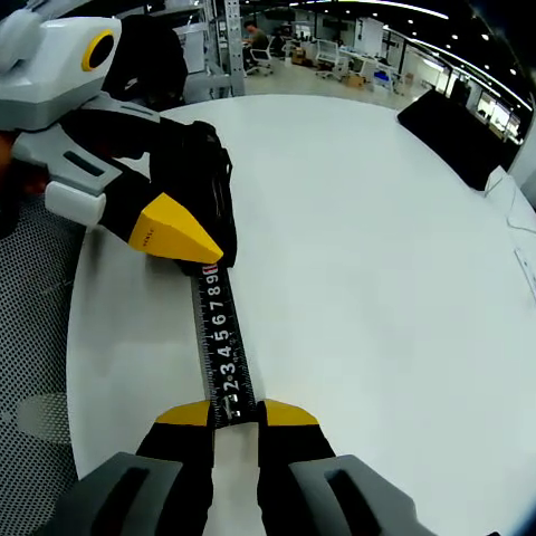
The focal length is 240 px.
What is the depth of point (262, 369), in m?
0.14
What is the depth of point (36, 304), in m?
0.15
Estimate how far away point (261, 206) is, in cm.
19.8
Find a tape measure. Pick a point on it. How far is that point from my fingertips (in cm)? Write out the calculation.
Where the fingertips would meet: at (244, 390), depth ~ 12.5 cm
Tape measure: at (226, 369), depth ~ 11.5 cm
Forward = object depth - fingertip depth = 11.5 - 12.5 = -1.0 cm
Right of the fingertips ~ -1.0 cm
Down from the fingertips ~ -1.8 cm
Total distance = sqrt(forward**2 + right**2 + down**2) = sqrt((-1.0)**2 + (-1.0)**2 + (-1.8)**2) = 2.3 cm
